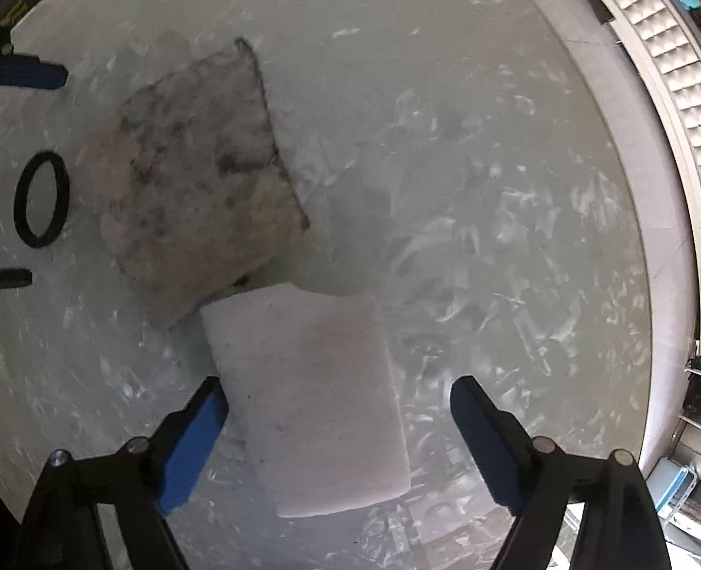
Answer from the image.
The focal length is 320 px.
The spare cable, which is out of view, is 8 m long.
The surface at (336, 31) — depth? Use inches. Reply in plain English.
The distance between the lens and the surface at (336, 31) is 3.1 inches.

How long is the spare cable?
8 m

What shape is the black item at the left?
It is a ring that looks oval from this angle.

What's the camera depth reading for the white foam block seen at (310, 397)? Use inches. Reply in plain English.
The photo places the white foam block seen at (310, 397) at a depth of 3.2 inches.

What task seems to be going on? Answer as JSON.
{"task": "picking up or placing a white pad"}

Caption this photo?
A robot gripper hovers over two soft-looking pads on a shiny, patterned surface.

From where this photo was taken, how far away is the surface at (155, 413)? Use inches. Reply in plain English.
Measured from the camera, the surface at (155, 413) is 3.2 inches away.

